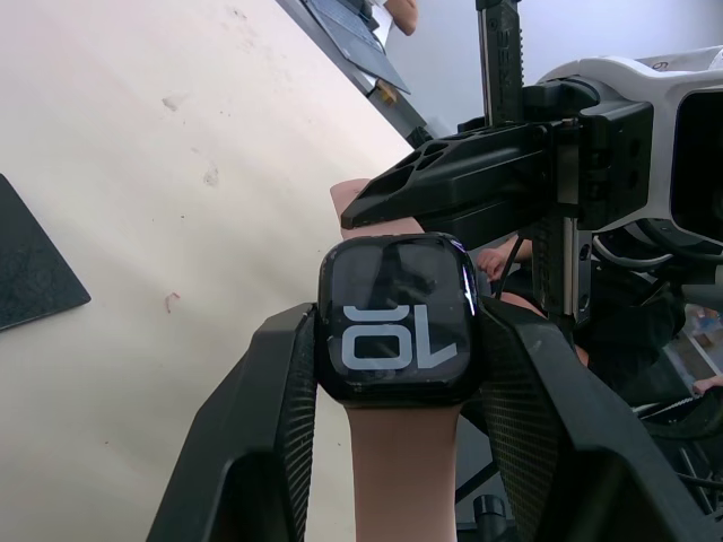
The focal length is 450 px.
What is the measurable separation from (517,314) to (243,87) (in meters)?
0.354

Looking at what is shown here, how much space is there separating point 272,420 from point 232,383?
1.1 cm

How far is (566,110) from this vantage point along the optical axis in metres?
0.151

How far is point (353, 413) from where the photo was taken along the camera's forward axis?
0.295 feet

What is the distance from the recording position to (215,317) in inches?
8.22

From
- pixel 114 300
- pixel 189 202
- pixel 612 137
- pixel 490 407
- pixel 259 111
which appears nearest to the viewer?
pixel 490 407

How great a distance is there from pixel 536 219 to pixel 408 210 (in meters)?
0.061

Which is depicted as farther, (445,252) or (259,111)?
(259,111)

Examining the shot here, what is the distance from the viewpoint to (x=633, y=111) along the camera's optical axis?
0.135 m

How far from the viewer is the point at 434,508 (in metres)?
0.091

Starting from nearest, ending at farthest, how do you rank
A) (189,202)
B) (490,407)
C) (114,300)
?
(490,407) → (114,300) → (189,202)

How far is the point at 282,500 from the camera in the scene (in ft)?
0.207

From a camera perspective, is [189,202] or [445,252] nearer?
[445,252]

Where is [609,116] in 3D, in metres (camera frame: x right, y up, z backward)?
(0.074, 0.046, -0.132)

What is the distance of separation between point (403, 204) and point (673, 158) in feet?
0.305

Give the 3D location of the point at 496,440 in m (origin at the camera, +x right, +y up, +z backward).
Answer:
(0.026, -0.033, -0.085)

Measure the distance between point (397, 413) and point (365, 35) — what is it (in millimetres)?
1039

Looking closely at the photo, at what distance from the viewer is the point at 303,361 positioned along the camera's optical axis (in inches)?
3.21

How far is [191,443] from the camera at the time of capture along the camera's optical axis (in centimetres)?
6.0

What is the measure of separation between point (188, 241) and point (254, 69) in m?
0.251

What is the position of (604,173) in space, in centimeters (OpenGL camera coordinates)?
(7.6, 3.1, -13.8)

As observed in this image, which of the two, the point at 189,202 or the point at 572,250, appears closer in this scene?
the point at 572,250

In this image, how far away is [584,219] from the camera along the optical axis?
146 millimetres
